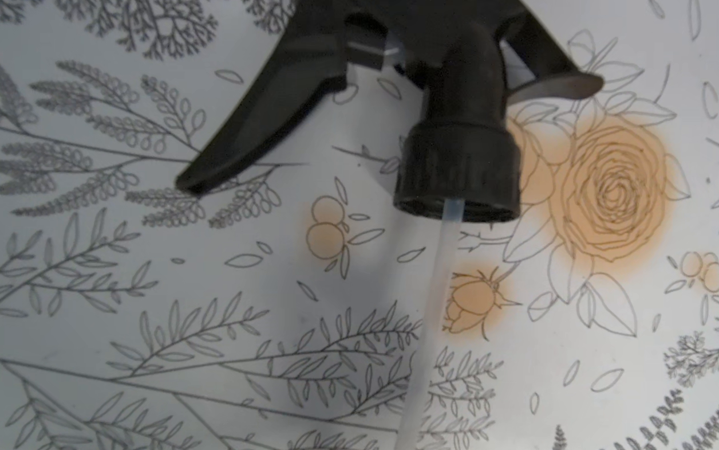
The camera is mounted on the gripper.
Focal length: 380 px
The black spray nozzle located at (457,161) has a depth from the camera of 8.1 cm.
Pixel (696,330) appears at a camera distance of 11.4 cm.
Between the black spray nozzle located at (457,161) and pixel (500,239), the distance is 4.0 cm.
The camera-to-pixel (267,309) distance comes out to 10.9 cm.
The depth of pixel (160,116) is 10.7 cm.
